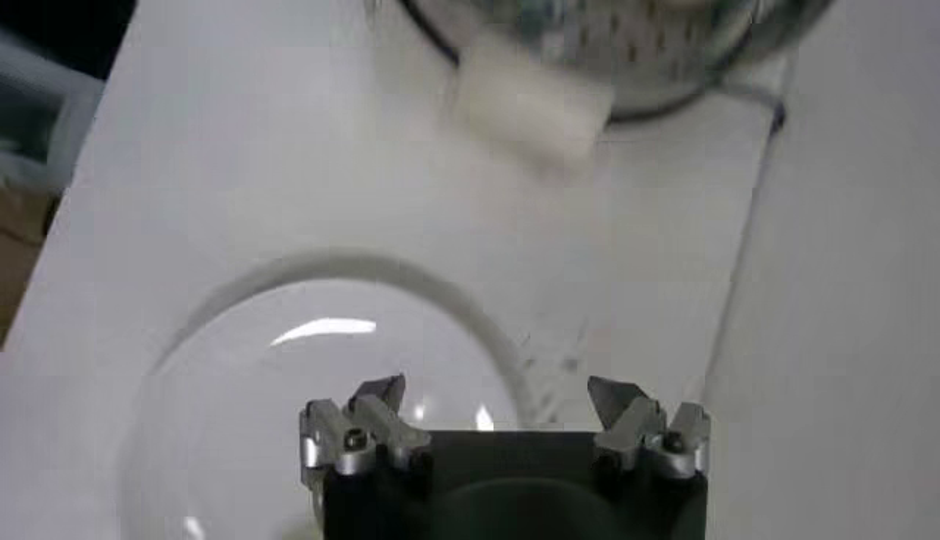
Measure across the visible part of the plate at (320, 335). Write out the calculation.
Physical span ≈ 30.4 cm
Opposite edges: (119, 505), (458, 321)
Apparent span = √((458 - 119)² + (505 - 321)²) = 386 px
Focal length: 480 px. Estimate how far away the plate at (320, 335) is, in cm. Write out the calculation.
Depth = focal length · physical span / apparent span = 480 · 30.4 / 386 = 37.8 cm
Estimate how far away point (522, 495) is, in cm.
13.0
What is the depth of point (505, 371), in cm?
44.3
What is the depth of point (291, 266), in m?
0.406
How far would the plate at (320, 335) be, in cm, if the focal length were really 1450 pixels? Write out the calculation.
Depth = focal length · physical span / apparent span = 1450 · 30.4 / 386 = 114.2 cm
